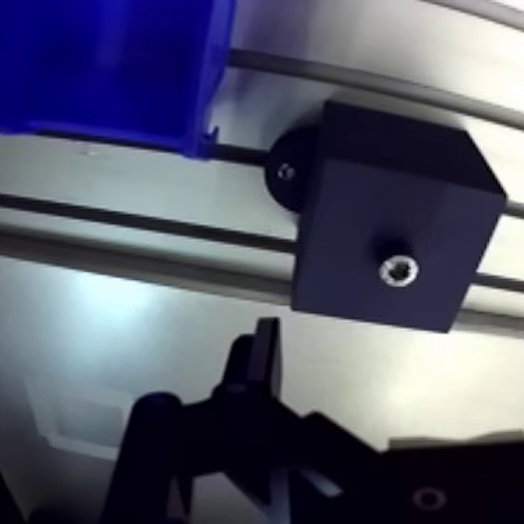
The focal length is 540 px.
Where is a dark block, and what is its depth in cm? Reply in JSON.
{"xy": [349, 181], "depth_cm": 19.9}
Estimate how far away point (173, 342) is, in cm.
32.6
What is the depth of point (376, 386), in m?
0.353
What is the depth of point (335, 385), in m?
0.351
